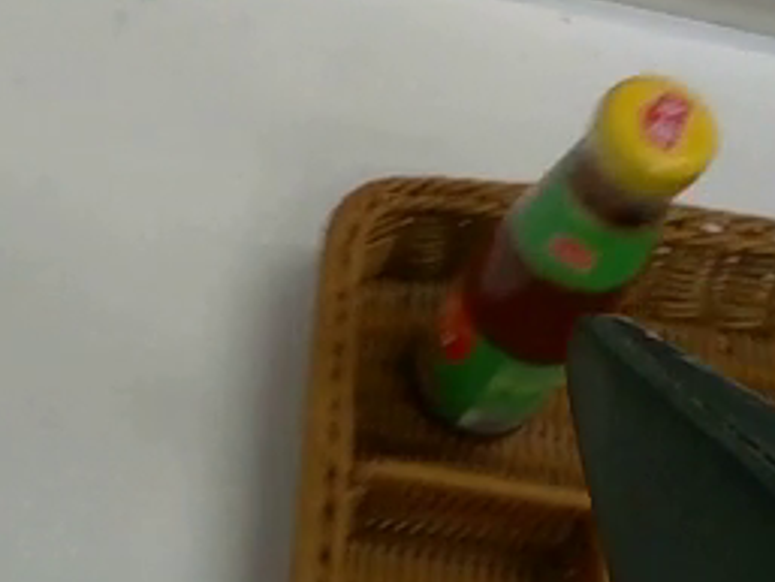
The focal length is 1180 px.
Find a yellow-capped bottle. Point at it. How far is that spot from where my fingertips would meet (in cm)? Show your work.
Where the fingertips would meet: at (242, 344), depth ≈ 14.9 cm
Yellow-capped bottle: at (574, 239), depth ≈ 34.5 cm
Ahead = object depth - fingertip depth = 34.5 - 14.9 = 19.6 cm
Right of the fingertips ≈ 9.1 cm
Down from the fingertips ≈ -0.9 cm
Total distance = √(ahead² + right² + down²) = √(19.6² + 9.1² + (-0.9)²) = 21.6 cm
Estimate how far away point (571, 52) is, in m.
0.59
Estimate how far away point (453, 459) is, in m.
0.46
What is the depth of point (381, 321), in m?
0.48
